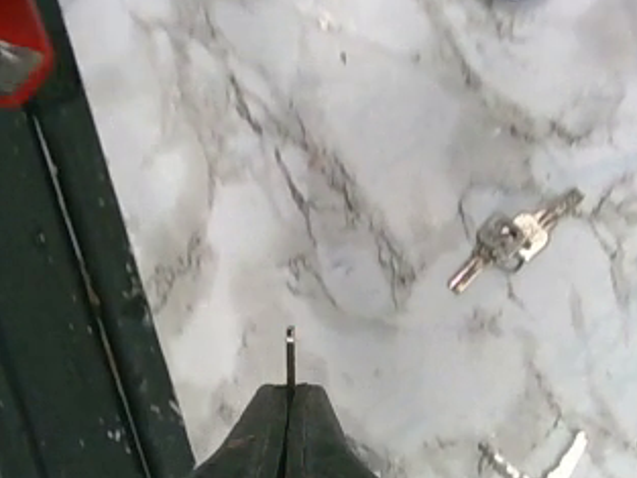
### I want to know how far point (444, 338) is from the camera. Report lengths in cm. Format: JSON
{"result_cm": 35.5}

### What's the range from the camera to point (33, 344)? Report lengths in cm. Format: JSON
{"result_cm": 35.9}

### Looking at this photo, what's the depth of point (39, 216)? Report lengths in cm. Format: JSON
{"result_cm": 36.8}

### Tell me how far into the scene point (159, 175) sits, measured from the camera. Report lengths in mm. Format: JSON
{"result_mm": 368}

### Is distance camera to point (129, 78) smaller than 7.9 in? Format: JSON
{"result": false}

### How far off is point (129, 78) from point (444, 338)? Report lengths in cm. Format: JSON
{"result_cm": 18.7}

